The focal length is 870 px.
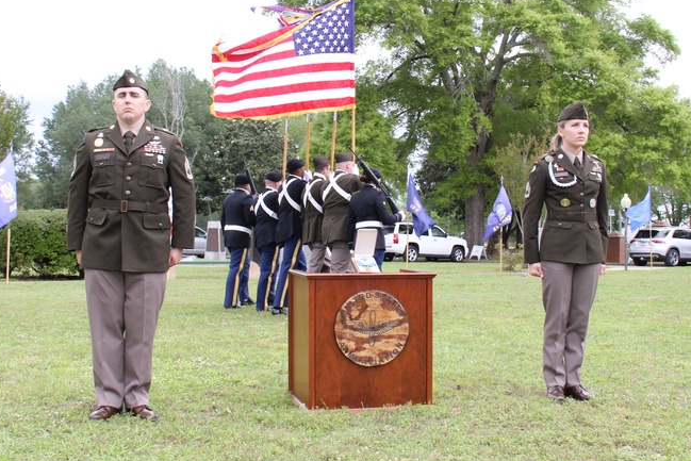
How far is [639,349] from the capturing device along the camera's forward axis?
8032mm

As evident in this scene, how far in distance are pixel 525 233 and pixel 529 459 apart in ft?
6.65

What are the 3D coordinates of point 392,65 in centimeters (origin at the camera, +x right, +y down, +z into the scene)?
(192, -674, 3550)

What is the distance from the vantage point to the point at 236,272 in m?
11.9

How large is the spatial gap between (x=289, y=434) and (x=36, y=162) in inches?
2637

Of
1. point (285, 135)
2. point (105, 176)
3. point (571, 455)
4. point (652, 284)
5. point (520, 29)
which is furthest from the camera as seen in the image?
point (520, 29)

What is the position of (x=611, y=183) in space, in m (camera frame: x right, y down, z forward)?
(10.55, -1.86, 34.36)

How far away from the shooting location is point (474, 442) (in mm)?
4655

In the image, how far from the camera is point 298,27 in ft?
26.8

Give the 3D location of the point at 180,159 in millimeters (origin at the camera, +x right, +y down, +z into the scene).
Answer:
(-1030, -446, 5467)

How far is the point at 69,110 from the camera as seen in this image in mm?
68592

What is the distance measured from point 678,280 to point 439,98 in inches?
642

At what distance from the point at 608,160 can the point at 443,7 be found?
854cm

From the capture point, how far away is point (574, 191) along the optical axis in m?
6.03

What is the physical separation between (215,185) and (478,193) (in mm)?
21635

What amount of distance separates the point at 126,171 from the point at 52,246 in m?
15.8

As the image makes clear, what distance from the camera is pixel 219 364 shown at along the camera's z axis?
7127mm

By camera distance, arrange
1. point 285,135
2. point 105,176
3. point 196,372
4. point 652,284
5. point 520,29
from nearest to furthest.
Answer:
point 105,176 < point 196,372 < point 285,135 < point 652,284 < point 520,29

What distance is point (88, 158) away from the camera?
211 inches

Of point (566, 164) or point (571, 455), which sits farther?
point (566, 164)

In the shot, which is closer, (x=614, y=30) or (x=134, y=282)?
(x=134, y=282)

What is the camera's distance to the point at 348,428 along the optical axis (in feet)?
16.3

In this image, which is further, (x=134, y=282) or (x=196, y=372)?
(x=196, y=372)
